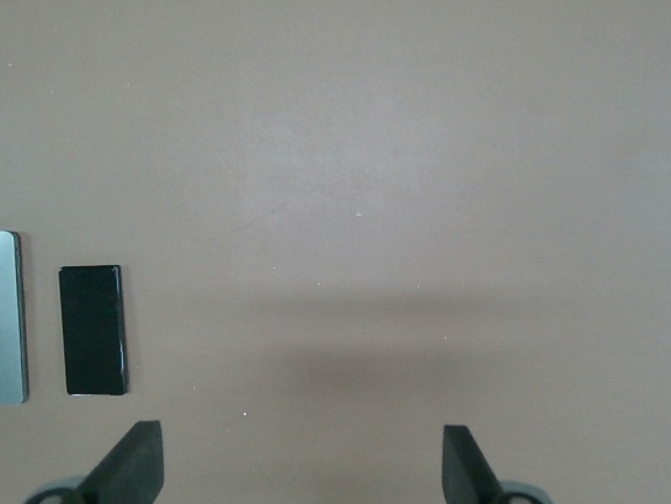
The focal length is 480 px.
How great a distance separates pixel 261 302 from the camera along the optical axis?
56.8cm

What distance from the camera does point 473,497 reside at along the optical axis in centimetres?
11.4

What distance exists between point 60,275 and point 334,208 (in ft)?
1.099

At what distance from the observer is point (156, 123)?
559 mm

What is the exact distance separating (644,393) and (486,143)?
353mm

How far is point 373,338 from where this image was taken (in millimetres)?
566

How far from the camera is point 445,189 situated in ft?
1.811

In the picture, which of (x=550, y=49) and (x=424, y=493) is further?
(x=424, y=493)

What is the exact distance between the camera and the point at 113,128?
22.08 inches

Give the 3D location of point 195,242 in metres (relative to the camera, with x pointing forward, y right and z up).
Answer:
(0.566, -0.166, 0.012)

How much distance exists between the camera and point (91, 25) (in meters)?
0.554

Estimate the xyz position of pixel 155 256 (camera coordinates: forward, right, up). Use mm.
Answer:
(569, -214, -6)

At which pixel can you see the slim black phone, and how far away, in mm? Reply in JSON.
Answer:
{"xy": [94, 330], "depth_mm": 568}

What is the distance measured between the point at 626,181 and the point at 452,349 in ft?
0.913

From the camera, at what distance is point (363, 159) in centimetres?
55.3

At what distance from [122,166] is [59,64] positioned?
0.138 meters

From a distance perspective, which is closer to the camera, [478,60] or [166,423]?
[478,60]
